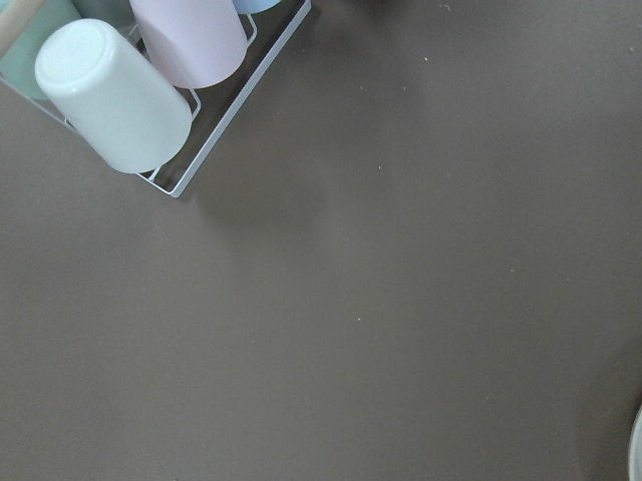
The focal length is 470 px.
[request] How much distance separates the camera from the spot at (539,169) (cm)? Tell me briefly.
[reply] Looks like 36.3 cm.
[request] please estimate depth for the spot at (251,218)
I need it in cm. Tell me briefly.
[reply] About 37.7 cm.
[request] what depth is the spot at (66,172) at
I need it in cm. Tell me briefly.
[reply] The camera is 39.8 cm from the spot at (66,172).
